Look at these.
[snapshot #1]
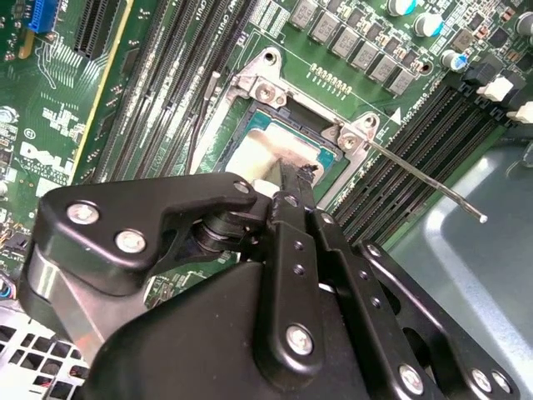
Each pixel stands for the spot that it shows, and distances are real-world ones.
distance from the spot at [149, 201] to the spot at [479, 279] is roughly 5.7 in
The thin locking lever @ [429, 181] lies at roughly 4.6 in from the camera.
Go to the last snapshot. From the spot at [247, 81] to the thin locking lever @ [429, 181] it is 3.4 in.
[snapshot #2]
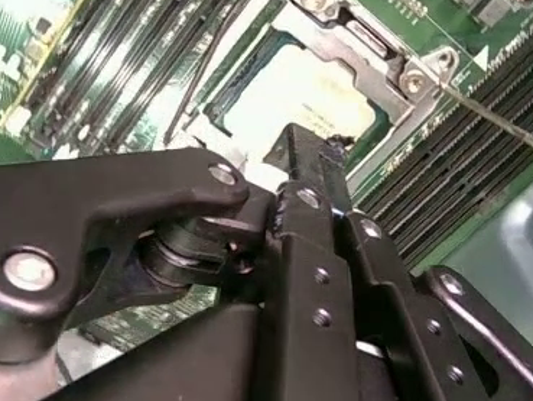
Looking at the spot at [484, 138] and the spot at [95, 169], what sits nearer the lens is the spot at [95, 169].
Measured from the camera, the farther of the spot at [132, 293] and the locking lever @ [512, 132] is the locking lever @ [512, 132].
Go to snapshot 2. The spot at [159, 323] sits 10.2 in from the camera.
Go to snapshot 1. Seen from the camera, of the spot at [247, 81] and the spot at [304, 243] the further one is the spot at [247, 81].
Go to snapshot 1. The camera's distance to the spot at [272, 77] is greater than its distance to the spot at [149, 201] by 2.5 in.
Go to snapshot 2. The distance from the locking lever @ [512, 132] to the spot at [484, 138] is 0.4 in.
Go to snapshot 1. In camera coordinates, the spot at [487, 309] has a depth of 5.4 in.
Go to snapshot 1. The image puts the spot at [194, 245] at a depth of 4.2 in.
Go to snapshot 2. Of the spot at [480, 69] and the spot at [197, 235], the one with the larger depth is the spot at [480, 69].
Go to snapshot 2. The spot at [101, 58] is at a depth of 7.7 in.
